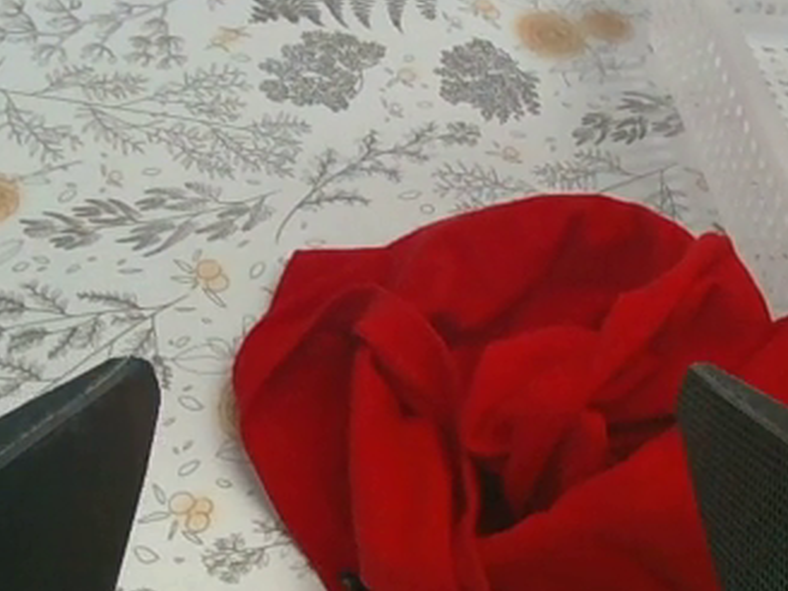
Q1. Is the direct distance between the red cloth seen at <455, 392> and the gripper's fingertips over 8 centimetres? Write 1 for yes and 0 for no.
A1. 1

Q2. Is the floral table cover seen at <183, 78> within 16 centimetres of the gripper's fingertips in a straight line? Write 1 for yes and 0 for no.
A2. 0

